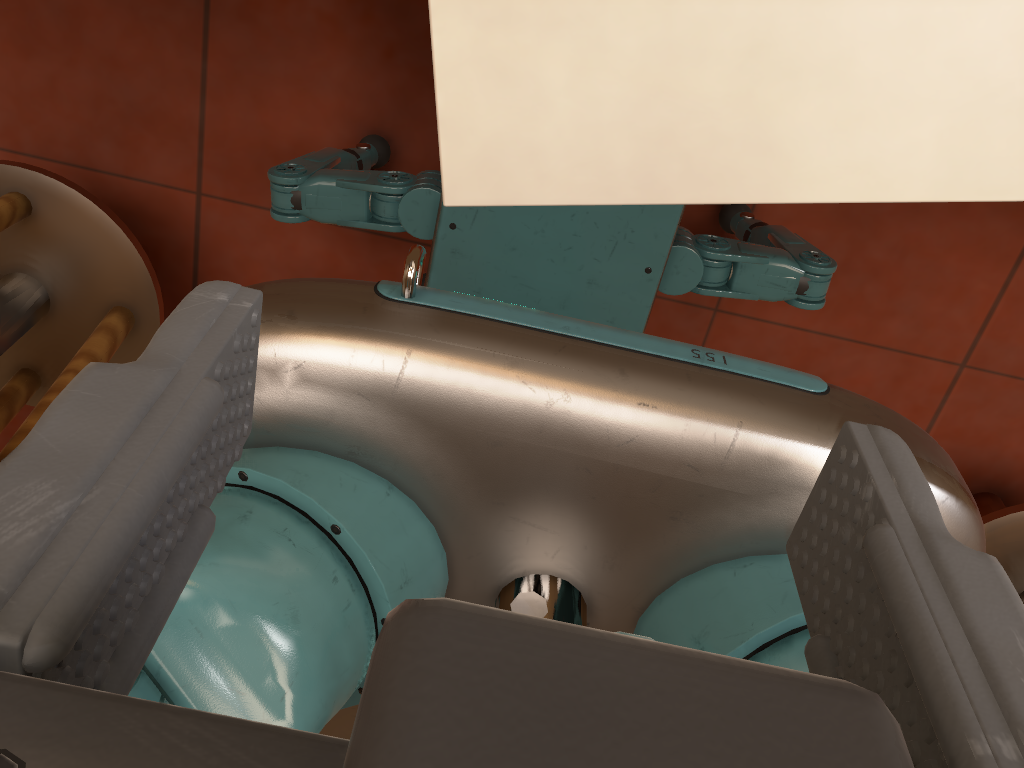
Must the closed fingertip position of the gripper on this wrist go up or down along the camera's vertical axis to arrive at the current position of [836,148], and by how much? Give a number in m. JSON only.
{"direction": "up", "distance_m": 0.107}

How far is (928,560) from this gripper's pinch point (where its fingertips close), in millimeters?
63

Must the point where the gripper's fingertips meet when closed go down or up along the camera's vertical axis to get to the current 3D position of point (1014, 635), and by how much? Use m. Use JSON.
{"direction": "down", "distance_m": 0.024}

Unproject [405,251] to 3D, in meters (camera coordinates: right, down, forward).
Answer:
(-0.162, -0.201, 1.436)

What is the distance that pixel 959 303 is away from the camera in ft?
4.660

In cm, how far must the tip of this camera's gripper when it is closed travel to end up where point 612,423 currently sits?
31.9

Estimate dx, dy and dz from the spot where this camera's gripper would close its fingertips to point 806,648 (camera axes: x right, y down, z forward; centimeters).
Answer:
(4.0, 3.3, -1.6)

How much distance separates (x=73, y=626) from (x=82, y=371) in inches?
1.62

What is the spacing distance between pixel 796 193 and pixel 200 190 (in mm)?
1176

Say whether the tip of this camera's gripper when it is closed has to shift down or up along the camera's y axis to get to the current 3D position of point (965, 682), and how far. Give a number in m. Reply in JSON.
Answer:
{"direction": "down", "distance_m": 0.027}

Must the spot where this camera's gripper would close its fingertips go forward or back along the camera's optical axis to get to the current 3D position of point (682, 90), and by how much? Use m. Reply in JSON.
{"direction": "forward", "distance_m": 0.234}

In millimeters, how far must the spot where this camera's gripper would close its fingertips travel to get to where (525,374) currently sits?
313

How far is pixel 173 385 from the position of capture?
122 mm

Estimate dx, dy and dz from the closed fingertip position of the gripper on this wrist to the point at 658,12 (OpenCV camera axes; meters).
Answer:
(0.054, -0.155, 0.219)

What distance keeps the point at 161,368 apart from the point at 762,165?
33.4cm

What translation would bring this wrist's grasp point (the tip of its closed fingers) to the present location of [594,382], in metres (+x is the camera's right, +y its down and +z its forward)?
(0.037, -0.008, 0.316)

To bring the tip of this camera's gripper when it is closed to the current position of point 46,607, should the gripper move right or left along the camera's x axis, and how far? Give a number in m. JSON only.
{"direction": "left", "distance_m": 0.048}

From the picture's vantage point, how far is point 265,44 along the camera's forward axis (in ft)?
4.246

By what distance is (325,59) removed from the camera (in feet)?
4.262

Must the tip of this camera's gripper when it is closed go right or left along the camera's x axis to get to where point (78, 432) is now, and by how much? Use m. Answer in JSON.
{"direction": "left", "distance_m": 0.055}
